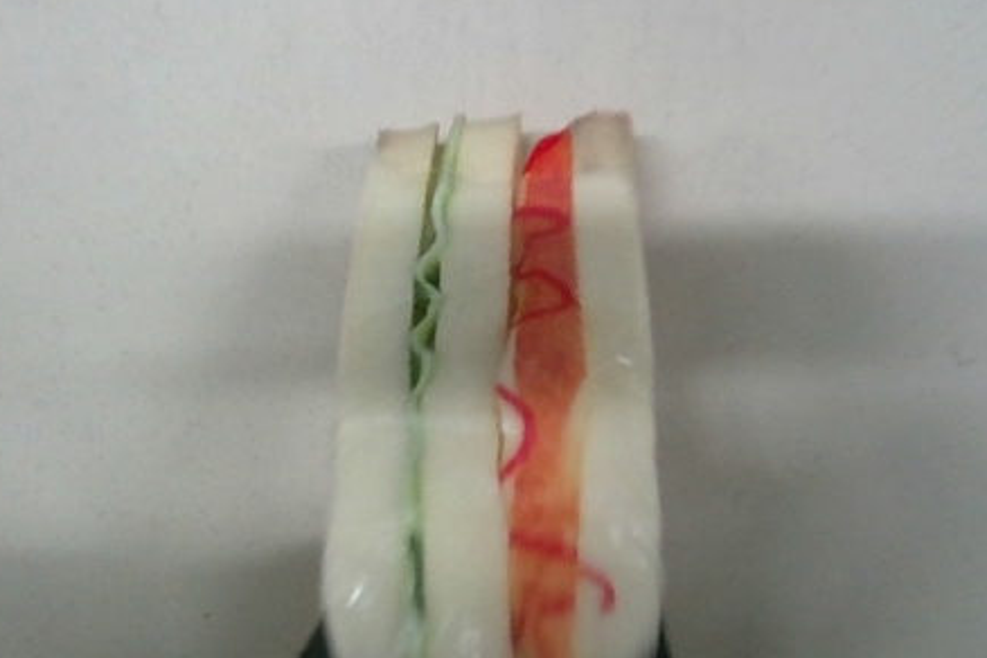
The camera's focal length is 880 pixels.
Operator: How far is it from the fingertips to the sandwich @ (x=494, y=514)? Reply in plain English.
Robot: From the fingertips, the distance to the sandwich @ (x=494, y=514) comes to 2.0 in.
